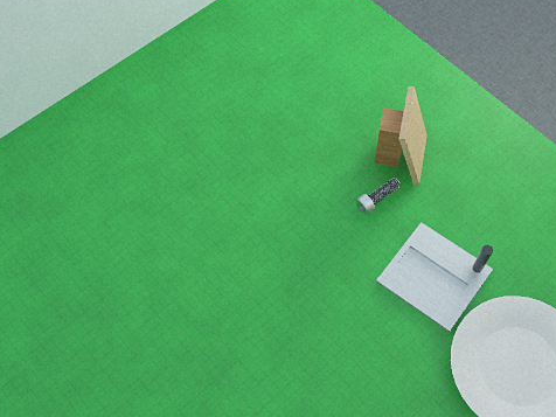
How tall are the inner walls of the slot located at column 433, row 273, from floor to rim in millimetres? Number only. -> 7
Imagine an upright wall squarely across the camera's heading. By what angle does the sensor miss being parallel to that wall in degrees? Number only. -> 62
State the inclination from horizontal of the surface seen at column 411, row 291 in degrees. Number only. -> 0
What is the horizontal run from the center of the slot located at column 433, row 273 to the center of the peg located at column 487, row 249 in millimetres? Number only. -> 67
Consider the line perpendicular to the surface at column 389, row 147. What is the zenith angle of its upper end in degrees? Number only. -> 90
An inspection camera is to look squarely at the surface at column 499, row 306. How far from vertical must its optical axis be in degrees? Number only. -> 16
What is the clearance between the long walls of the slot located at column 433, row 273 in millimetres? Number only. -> 34
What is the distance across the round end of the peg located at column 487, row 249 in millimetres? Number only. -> 15
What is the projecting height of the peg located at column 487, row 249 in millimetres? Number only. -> 66
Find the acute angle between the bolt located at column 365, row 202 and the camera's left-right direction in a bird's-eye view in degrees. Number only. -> 36
